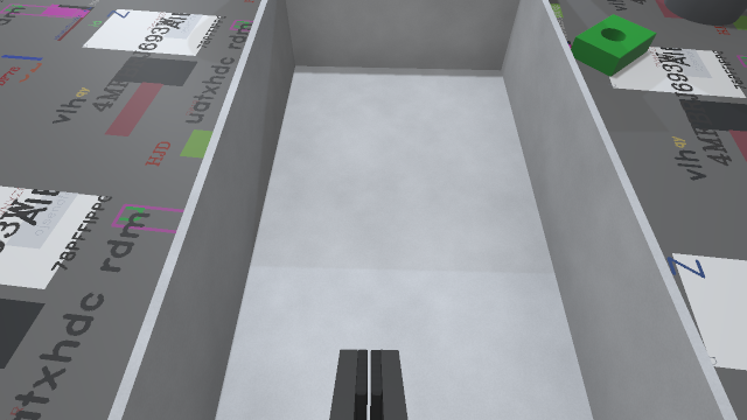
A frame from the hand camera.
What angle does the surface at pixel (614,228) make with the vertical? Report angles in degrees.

0

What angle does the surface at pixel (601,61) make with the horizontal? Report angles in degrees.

90

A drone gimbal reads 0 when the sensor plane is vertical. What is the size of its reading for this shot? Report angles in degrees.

52

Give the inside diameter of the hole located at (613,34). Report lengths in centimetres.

2.2

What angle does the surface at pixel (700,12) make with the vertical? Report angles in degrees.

5

